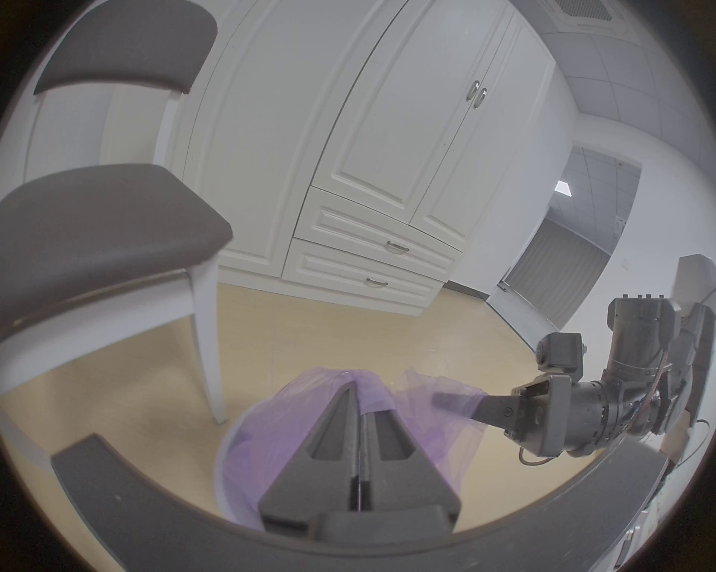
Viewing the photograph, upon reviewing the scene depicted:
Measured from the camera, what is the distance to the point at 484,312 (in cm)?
180.4

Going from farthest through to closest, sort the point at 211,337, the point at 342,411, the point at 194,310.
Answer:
the point at 211,337
the point at 194,310
the point at 342,411

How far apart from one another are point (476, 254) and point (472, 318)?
2.130 feet

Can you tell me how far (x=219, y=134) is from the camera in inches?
14.95

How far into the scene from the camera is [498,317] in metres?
1.940

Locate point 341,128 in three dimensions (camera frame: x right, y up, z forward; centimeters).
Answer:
(-5.0, 47.1, 47.1)

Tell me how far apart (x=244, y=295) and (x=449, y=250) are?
0.914 metres

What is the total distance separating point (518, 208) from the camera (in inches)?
59.13

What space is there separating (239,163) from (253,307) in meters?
0.479

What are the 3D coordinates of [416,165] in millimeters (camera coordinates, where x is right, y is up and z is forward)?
(205, 427, 594)

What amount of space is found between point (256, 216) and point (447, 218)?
743 millimetres

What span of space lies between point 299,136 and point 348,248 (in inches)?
16.17

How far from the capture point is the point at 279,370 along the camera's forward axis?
498 mm

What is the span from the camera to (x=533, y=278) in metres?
4.229

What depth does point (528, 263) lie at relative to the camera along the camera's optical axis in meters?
4.888

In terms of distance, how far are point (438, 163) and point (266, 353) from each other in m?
0.869

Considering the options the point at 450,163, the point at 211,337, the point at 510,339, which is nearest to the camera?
the point at 211,337

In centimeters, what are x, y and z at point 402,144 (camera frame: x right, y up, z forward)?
(14.8, 47.3, 54.0)

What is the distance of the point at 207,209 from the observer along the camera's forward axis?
0.146 meters

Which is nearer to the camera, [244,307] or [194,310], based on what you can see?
[194,310]

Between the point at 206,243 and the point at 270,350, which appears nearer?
the point at 206,243

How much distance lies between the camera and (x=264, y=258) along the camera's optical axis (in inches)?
25.71

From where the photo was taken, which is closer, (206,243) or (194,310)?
(206,243)
